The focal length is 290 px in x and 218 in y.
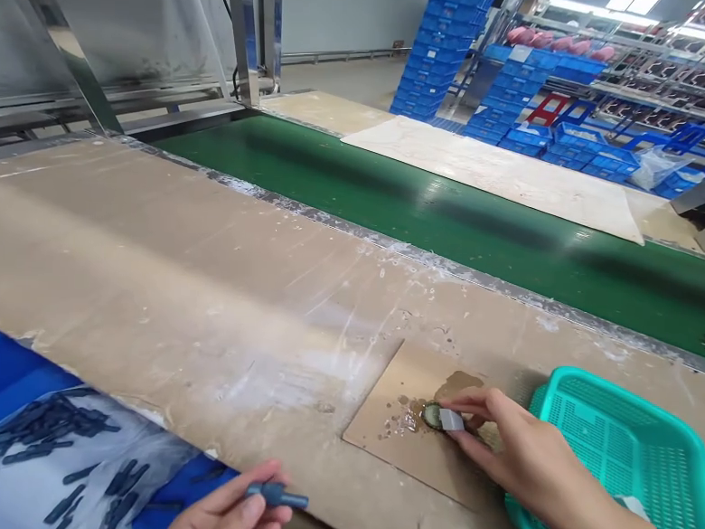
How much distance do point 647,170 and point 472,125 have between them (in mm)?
1979

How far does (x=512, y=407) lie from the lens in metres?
0.23

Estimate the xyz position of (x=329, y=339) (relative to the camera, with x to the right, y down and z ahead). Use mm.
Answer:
(-28, 123, 351)

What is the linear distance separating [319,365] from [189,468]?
0.983 ft

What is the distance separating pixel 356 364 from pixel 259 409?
117mm

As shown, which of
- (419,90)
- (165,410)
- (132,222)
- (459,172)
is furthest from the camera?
(419,90)

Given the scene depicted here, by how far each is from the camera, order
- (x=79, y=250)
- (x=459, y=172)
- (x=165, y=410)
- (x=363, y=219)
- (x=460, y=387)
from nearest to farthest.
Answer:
(x=165, y=410) < (x=460, y=387) < (x=79, y=250) < (x=363, y=219) < (x=459, y=172)

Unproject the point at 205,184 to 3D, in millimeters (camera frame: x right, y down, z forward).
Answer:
(-270, -195, 526)

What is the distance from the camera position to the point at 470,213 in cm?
63.8

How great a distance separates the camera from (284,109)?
0.87m

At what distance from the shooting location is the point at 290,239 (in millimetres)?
465

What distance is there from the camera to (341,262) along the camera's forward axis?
1.468 ft

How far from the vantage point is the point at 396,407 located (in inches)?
11.94

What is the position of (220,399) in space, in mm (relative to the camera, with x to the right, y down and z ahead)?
(-132, 179, 281)

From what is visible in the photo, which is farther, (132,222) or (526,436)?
(132,222)

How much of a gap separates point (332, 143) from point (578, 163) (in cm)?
323.0

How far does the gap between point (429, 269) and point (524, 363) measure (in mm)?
211

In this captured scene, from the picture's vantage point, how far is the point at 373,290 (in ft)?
1.37

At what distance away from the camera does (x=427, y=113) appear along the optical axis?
2.78 meters

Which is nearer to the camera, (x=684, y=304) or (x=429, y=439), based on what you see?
(x=429, y=439)

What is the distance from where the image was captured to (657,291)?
56.7 cm

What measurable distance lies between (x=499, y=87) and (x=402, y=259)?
2908mm
